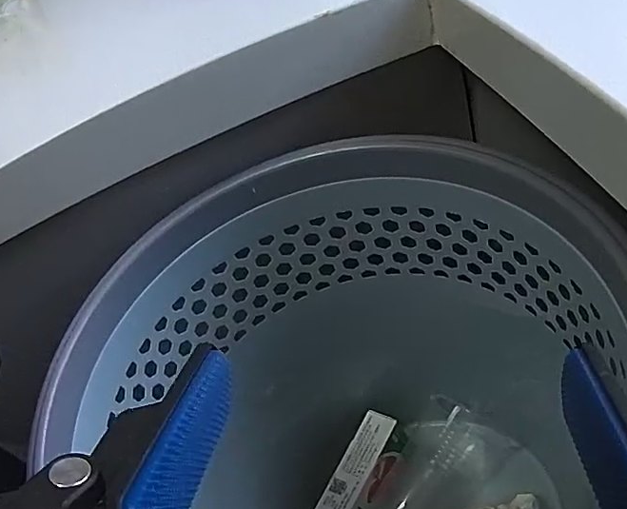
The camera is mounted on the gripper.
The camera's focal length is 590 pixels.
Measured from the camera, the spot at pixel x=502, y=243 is 26.6 centimeters away.
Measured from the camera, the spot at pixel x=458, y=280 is 31.2 centimeters away.
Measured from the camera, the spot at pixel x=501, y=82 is 22.0 centimeters away.
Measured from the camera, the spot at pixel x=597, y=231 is 19.8 centimeters away.
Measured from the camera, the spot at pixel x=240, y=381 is 35.1 centimeters away.
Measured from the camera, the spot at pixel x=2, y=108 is 29.6 centimeters away.
